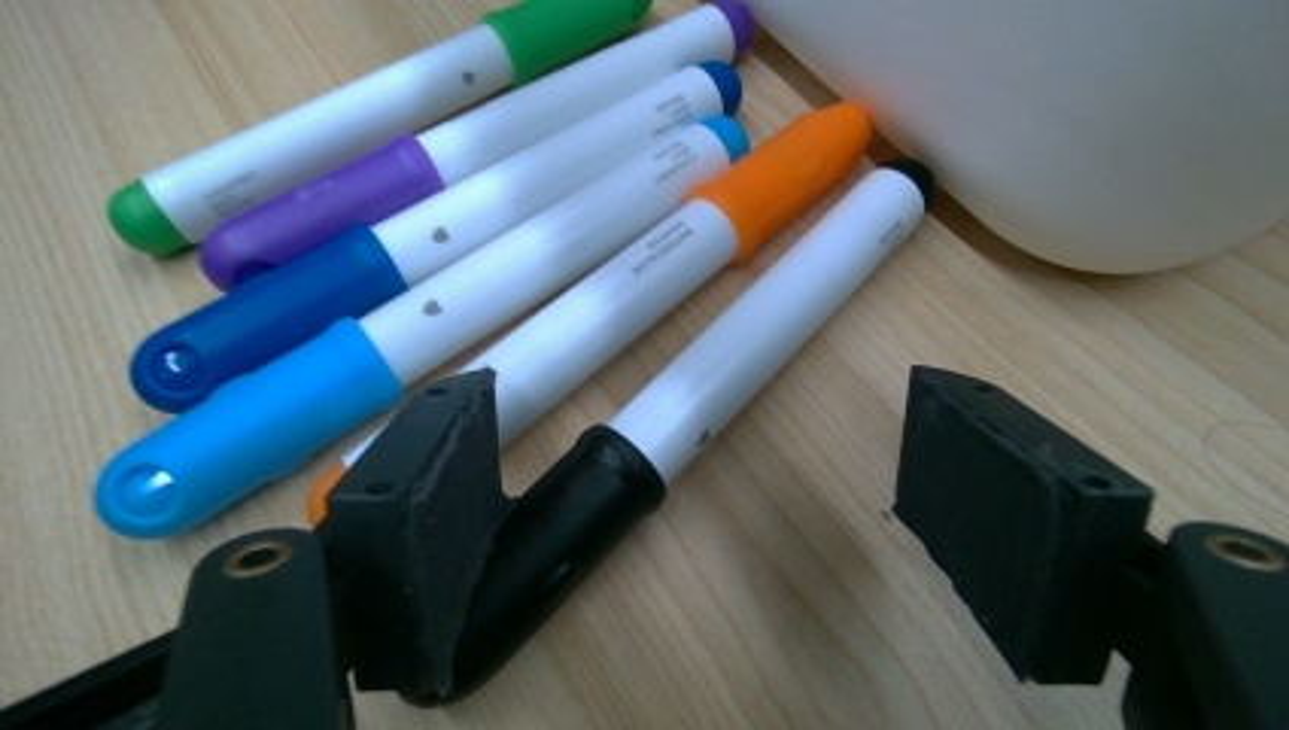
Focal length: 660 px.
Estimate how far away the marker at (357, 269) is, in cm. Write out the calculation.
Actual size ≈ 13.3 cm
Endpoints: (135, 388), (731, 70)
Apparent size = √((731 - 135)² + (388 - 70)²) = 676 px
Distance = focal length × actual size / apparent size = 660 × 13.3 / 676 = 13.0 cm
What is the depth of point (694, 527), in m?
0.113
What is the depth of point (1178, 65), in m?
0.096
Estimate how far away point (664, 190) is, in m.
0.132
